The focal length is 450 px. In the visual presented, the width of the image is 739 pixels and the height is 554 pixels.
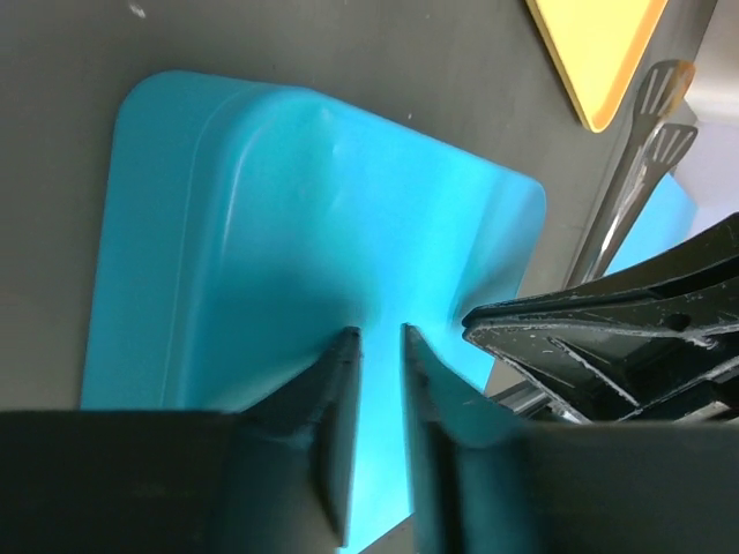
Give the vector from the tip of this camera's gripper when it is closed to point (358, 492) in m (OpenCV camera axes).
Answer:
(-0.008, 0.069, 0.035)

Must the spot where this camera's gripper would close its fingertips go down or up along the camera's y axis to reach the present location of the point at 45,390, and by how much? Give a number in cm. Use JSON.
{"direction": "down", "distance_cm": 1.8}

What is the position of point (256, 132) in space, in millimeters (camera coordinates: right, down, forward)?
(-26, -32, 98)

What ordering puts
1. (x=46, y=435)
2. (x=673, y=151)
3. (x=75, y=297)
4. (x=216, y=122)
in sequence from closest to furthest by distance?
(x=46, y=435)
(x=216, y=122)
(x=75, y=297)
(x=673, y=151)

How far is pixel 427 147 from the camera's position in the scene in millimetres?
144

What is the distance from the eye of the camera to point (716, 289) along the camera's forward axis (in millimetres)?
169

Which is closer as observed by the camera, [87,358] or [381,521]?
[87,358]

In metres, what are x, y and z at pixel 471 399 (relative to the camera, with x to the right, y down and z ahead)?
(0.018, 0.023, 0.085)

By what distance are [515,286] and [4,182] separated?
20.9 cm

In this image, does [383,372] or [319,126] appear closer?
[319,126]

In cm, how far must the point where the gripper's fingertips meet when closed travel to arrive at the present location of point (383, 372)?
2.6

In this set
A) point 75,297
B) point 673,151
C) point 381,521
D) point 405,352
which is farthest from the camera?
point 673,151

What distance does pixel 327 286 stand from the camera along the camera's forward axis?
13.0 cm

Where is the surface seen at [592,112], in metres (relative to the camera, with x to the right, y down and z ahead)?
(0.184, -0.140, 0.377)

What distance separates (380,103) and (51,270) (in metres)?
0.147

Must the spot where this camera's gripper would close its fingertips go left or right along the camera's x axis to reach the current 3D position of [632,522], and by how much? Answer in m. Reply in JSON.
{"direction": "right", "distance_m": 0.016}

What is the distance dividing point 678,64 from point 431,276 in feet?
1.427

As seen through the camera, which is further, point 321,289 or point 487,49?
point 487,49

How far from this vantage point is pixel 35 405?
146 mm

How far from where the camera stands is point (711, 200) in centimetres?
69.8

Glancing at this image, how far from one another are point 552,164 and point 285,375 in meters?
0.314

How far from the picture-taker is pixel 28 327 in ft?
0.448

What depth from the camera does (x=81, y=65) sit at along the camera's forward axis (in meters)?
0.124

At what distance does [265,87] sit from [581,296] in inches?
5.97

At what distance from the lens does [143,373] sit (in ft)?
0.388

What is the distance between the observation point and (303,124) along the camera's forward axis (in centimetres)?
10.5

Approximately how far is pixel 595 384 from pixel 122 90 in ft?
0.714
